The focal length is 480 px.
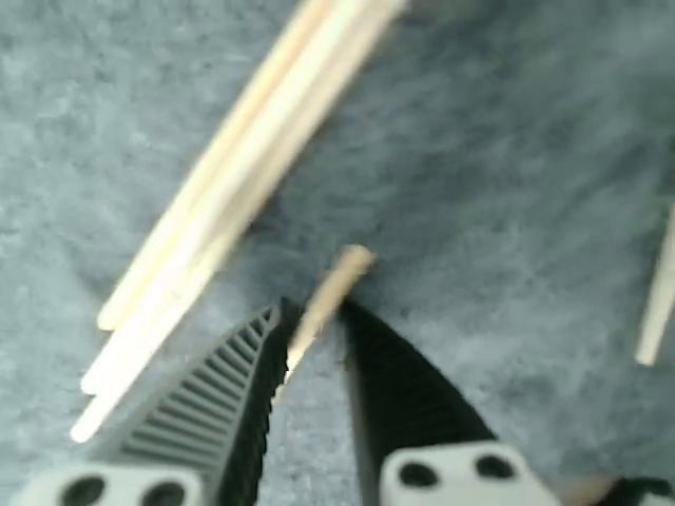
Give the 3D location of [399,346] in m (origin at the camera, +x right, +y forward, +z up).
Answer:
(0.015, 0.107, -0.021)

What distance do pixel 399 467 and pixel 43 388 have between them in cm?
9.7

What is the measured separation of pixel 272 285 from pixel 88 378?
0.05m

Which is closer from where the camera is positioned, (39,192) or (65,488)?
(65,488)

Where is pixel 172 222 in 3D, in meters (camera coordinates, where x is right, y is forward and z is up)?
(-0.034, 0.106, 0.006)

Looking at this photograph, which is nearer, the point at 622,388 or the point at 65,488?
the point at 65,488

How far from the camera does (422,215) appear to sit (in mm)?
108

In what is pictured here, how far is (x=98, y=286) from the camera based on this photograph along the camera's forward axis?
4.39 inches

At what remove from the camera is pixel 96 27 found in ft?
0.28

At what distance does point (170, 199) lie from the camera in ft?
0.34

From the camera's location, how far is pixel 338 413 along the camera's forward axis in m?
0.14

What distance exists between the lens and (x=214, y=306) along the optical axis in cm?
11.7

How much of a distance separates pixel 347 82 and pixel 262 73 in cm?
1.6

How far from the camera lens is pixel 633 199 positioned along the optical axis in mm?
106

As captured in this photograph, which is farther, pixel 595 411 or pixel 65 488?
pixel 595 411

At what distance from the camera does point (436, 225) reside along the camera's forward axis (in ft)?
0.36

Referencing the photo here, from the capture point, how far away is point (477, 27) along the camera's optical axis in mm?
89

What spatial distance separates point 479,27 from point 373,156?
0.03 metres

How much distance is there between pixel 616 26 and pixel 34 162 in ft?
0.38

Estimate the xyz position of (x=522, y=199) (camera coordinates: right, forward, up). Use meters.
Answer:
(0.043, 0.107, 0.011)

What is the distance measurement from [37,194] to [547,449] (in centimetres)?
15.1
